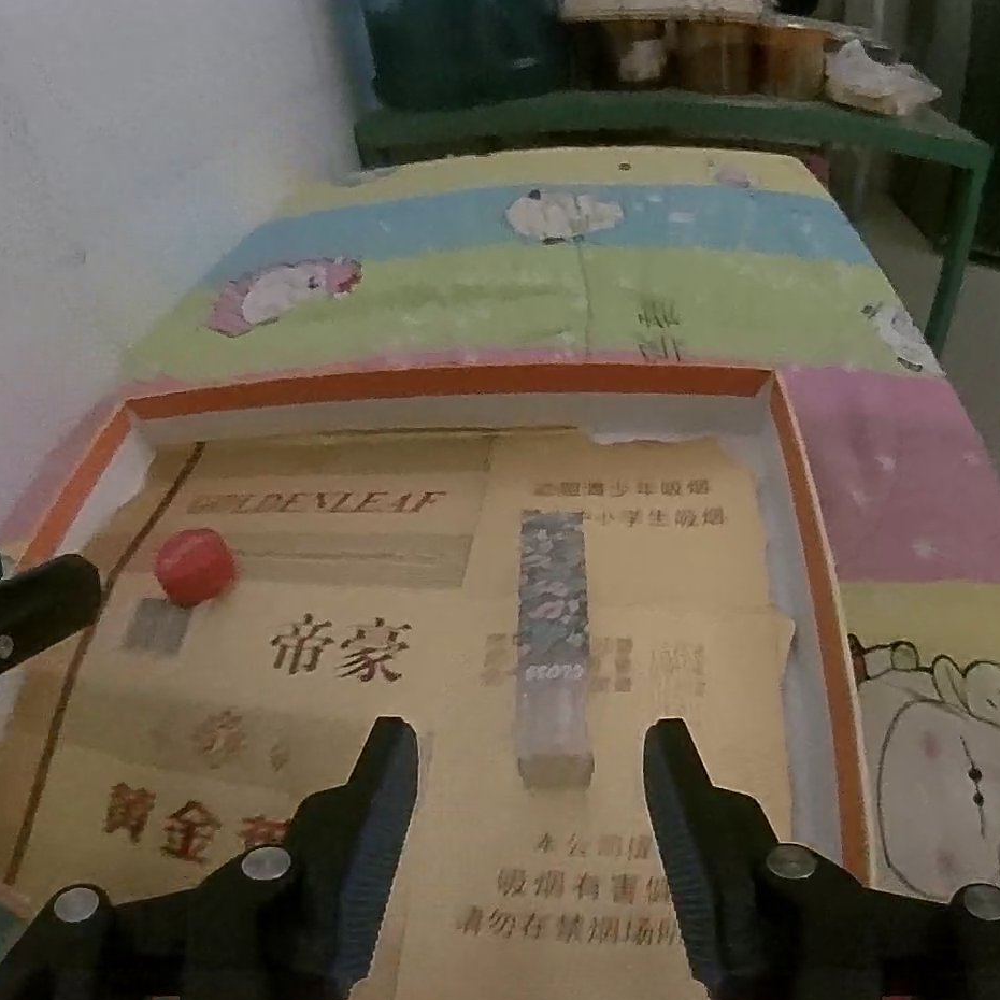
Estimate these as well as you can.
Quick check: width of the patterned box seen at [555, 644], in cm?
My estimate is 2.0 cm.
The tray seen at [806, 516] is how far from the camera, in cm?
19.6 cm or so.
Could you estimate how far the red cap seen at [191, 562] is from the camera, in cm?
It's about 21.8 cm away.
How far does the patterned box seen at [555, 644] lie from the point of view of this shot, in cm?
Looks like 18.1 cm.
